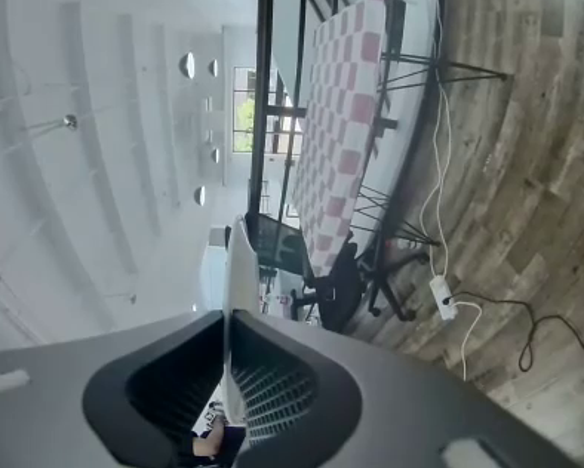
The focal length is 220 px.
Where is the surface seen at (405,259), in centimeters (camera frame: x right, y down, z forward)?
(75.8, 17.9, 150.4)

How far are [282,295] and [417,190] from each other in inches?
47.35

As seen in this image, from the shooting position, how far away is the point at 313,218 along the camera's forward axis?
1.11 meters

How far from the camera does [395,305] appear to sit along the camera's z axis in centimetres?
150.9

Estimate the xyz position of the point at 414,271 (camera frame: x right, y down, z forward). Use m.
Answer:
(0.827, 0.260, 1.507)

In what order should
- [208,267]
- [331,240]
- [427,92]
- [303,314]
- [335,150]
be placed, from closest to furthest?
[335,150], [331,240], [427,92], [303,314], [208,267]

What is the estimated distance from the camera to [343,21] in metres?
0.63

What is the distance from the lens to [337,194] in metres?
0.87

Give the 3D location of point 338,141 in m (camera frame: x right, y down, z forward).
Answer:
(0.182, -0.336, 0.804)

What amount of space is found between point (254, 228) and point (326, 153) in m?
0.84

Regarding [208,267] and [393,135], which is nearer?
[393,135]

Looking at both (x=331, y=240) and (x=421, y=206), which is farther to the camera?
(x=421, y=206)

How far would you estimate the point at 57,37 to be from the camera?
1.28 metres

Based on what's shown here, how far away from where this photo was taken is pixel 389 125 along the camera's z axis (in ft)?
4.83

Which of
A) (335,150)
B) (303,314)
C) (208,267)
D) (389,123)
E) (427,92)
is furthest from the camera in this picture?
(208,267)

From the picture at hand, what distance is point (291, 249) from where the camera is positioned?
166.2 cm

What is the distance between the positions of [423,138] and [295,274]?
4.380ft

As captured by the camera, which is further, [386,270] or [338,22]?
[386,270]

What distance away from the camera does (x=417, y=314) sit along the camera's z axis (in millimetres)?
1445

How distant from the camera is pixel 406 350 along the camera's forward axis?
1482mm

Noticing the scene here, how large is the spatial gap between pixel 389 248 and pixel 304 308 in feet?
2.55

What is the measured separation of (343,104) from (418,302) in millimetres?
1314

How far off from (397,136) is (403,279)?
982 mm
